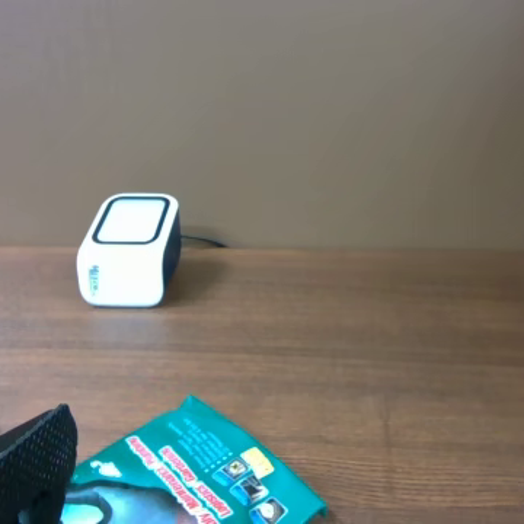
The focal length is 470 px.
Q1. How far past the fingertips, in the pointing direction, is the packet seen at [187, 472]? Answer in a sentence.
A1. The forward offset of the packet seen at [187, 472] from the gripper's fingertips along the gripper's axis is 13.2 centimetres.

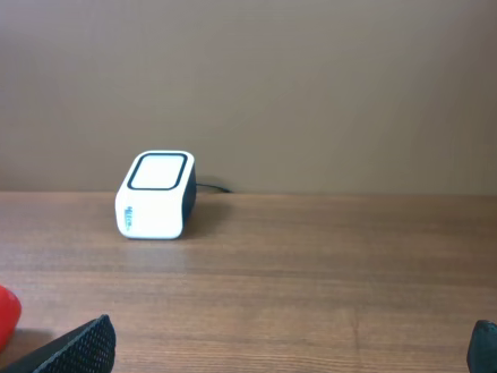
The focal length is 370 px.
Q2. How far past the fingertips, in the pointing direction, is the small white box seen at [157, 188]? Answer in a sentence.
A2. The forward offset of the small white box seen at [157, 188] from the gripper's fingertips along the gripper's axis is 38.3 centimetres.

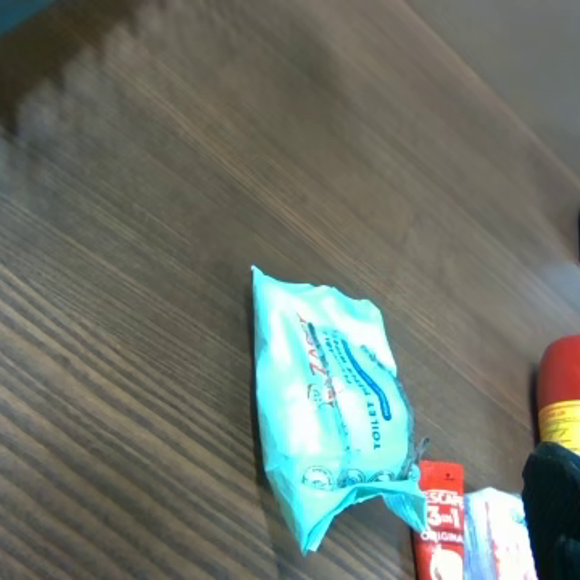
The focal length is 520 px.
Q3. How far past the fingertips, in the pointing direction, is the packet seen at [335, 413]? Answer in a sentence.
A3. The forward offset of the packet seen at [335, 413] from the gripper's fingertips along the gripper's axis is 9.5 centimetres.

